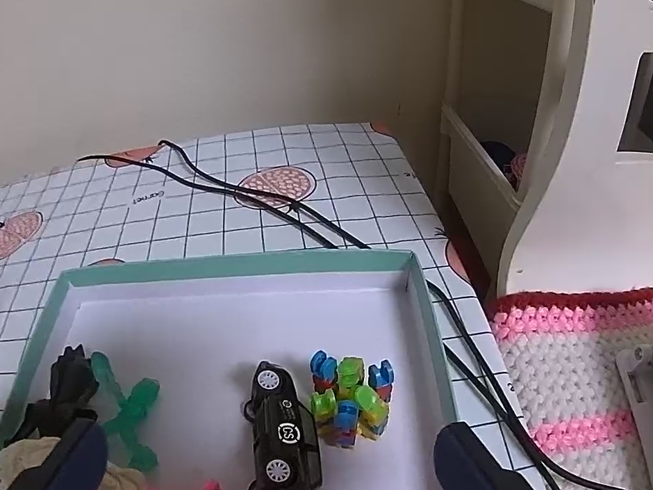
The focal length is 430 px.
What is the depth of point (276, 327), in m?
0.253
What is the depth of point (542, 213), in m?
0.199
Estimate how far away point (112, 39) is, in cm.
38.0
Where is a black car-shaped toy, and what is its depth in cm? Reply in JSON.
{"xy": [284, 431], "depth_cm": 17.7}
